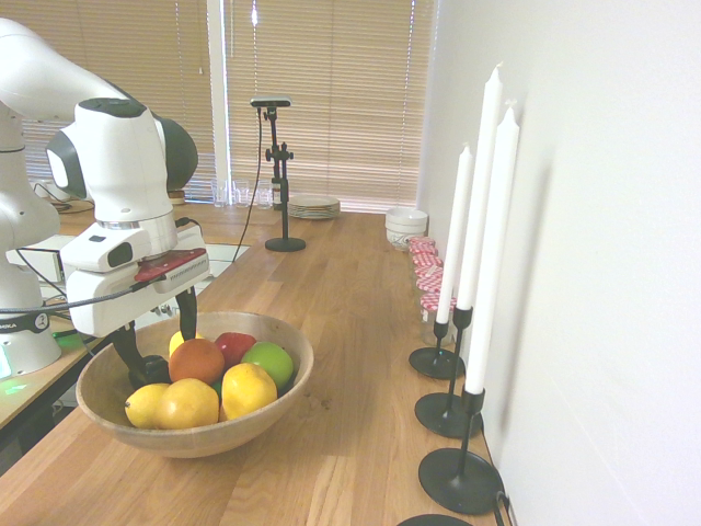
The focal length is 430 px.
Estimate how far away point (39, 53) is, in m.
0.629
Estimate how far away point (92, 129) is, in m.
0.460
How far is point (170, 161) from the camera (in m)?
0.590
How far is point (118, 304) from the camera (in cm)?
51.4
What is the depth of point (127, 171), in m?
0.479
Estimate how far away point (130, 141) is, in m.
0.473
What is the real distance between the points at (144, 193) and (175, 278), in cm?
13.7
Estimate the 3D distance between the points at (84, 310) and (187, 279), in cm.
15.0
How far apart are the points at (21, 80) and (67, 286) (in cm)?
35.0
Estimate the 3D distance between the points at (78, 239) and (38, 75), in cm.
30.3
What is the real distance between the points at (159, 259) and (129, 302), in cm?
6.3
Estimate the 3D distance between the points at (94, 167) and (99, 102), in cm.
7.0
